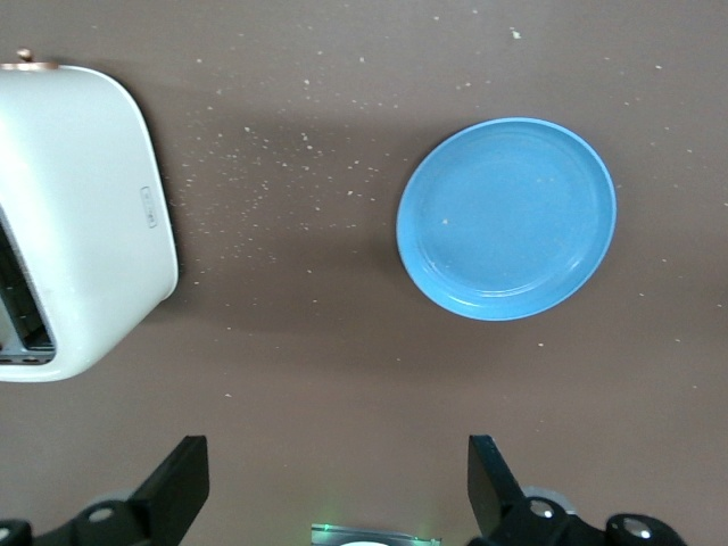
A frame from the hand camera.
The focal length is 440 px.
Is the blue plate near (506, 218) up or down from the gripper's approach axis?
up
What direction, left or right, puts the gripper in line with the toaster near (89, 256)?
left
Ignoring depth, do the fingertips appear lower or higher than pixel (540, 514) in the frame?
higher
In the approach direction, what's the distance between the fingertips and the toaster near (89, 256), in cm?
16.3 centimetres
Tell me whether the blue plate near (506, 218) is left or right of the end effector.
right
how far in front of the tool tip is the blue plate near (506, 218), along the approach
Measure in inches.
10.5 inches
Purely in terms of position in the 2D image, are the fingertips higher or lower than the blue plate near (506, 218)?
lower
